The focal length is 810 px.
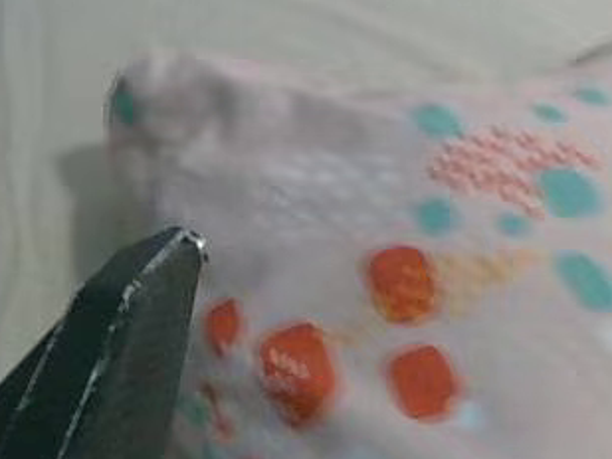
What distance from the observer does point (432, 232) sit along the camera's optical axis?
1.108 feet

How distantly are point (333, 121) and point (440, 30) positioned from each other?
0.328m

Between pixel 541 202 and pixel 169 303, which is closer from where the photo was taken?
pixel 169 303

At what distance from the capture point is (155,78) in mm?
449

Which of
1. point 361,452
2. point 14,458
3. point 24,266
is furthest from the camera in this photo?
point 24,266

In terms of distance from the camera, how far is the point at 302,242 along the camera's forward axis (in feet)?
1.161

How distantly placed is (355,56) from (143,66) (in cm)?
22.8

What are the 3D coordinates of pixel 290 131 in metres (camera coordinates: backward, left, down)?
(-0.393, 0.007, -0.048)

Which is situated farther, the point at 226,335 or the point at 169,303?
the point at 226,335

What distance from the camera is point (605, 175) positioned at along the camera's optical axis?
34.8 cm

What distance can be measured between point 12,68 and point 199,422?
0.360 m

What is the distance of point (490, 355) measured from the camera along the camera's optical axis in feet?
0.995

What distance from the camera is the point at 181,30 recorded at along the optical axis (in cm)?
64.6

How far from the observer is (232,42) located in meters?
0.641

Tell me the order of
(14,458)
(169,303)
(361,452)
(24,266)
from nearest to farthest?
(14,458) → (169,303) → (361,452) → (24,266)

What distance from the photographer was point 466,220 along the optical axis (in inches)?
13.27

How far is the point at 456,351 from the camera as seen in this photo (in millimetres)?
308

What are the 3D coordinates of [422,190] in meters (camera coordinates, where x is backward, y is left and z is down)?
(-0.351, -0.051, -0.017)

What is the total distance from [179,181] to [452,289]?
0.503ft

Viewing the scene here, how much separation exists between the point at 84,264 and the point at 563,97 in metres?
0.293

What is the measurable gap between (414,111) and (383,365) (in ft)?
0.429

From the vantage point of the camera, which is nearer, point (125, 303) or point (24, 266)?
point (125, 303)

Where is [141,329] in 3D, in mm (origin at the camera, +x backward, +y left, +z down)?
(-92, 18, 11)
